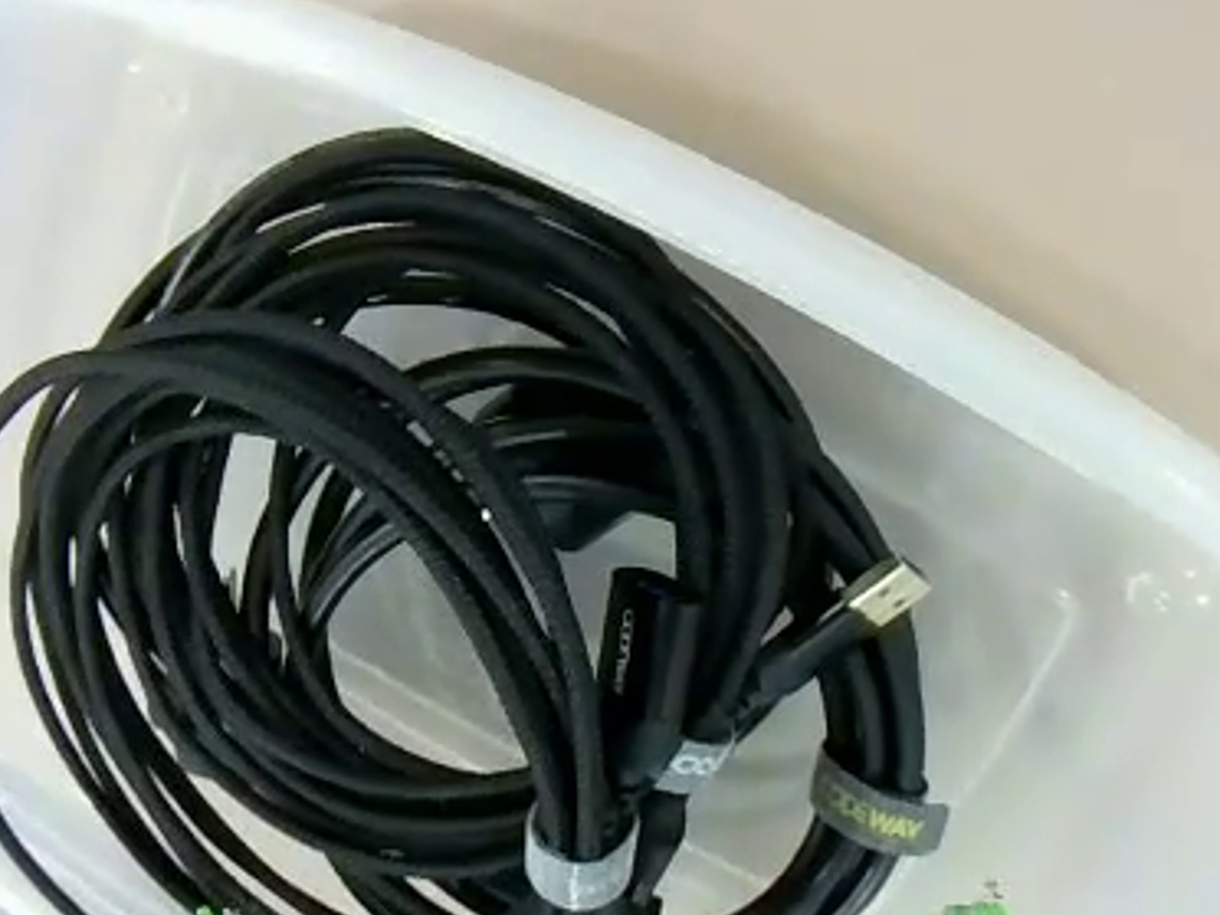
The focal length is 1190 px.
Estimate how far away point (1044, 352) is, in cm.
14.6
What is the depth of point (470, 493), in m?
0.185
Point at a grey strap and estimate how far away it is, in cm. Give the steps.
Pixel: (890, 824)
Edge pixels: (810, 785), (940, 841)
Span in the image = √((940 − 810)² + (841 − 785)²) = 142 px
True span ≈ 2.9 cm
Distance from the camera = focal length × true span / span in the image = 1190 × 2.9 / 142 = 24.3 cm
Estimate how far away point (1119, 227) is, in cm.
22.3
